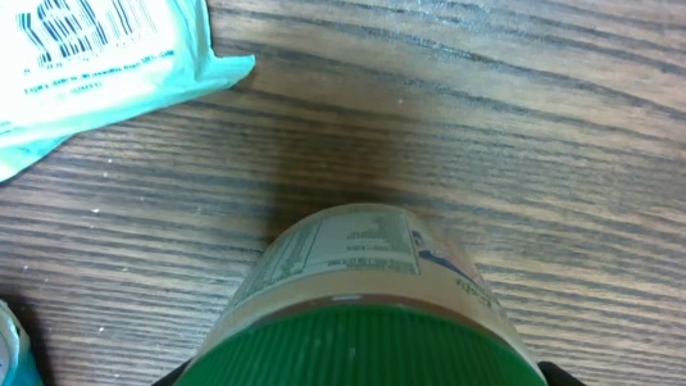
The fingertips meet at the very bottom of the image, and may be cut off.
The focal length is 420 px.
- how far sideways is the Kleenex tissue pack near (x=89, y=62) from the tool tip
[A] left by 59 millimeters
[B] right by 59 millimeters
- [A]
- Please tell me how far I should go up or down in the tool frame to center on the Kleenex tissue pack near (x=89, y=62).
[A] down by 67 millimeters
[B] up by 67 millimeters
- [B]
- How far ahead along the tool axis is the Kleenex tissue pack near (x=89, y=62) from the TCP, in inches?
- 0.7 inches
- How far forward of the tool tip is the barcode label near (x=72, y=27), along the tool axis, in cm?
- 1.8 centimeters
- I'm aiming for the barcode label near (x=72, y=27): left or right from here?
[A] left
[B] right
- [A]
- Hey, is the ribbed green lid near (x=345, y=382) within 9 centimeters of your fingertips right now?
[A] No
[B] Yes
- [B]
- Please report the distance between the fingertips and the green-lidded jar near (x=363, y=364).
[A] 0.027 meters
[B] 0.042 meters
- [B]
